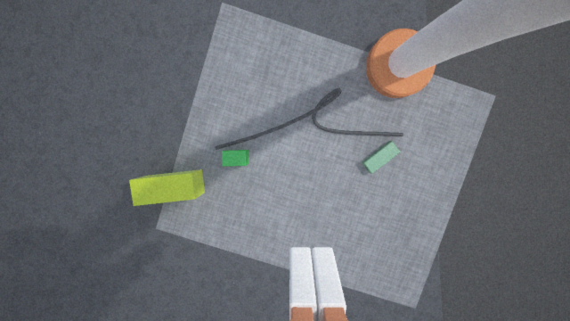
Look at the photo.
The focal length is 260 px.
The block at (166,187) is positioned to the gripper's left.
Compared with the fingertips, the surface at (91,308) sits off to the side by 312 mm to the left.
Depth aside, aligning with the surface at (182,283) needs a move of 173 mm to the left and 210 mm down.
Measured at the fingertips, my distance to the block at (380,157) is 264 mm.
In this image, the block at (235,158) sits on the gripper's left.
